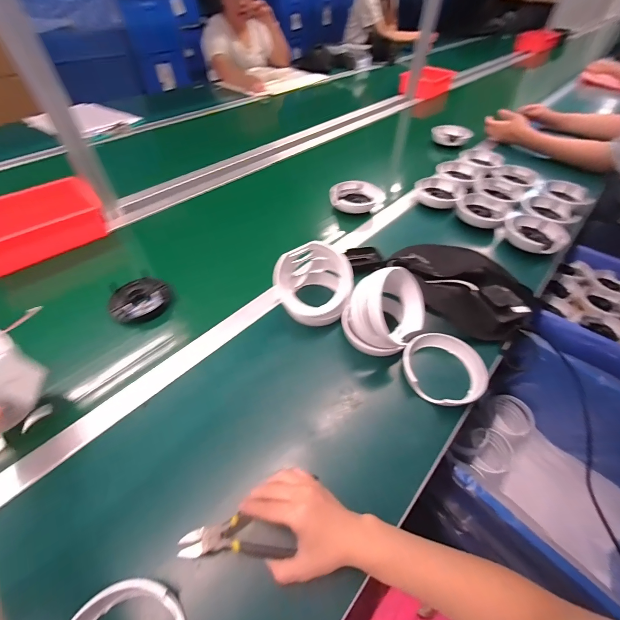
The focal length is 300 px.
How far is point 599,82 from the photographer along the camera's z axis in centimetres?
167.5

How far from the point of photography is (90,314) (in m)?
0.57

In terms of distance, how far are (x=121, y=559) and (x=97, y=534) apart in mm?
42

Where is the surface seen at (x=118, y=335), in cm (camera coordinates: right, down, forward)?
(-38.4, 5.1, 60.4)

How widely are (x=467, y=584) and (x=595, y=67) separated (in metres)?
2.50

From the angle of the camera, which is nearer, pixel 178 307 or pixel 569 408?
pixel 569 408

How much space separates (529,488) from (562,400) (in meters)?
0.27

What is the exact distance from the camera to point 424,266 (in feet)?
1.93

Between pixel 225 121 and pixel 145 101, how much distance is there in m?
0.54

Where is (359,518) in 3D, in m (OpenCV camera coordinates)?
(0.054, 0.226, 0.326)

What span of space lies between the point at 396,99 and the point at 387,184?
0.38m

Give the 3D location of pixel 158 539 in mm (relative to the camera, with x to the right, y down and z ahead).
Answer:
(-204, 308, 404)

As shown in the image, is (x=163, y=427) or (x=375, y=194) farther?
(x=375, y=194)

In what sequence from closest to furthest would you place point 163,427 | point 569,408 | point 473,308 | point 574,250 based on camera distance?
point 163,427, point 473,308, point 569,408, point 574,250

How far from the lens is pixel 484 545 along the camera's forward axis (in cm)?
53.7

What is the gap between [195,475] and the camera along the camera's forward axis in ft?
1.53

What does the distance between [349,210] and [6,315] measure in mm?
685

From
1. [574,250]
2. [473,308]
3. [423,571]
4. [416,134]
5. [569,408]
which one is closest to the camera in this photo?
[423,571]

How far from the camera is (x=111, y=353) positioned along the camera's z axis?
0.58m

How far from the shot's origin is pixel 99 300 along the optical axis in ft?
1.92

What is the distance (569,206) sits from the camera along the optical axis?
75.3 cm

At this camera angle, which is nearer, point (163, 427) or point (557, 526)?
point (163, 427)

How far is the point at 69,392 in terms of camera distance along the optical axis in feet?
1.62
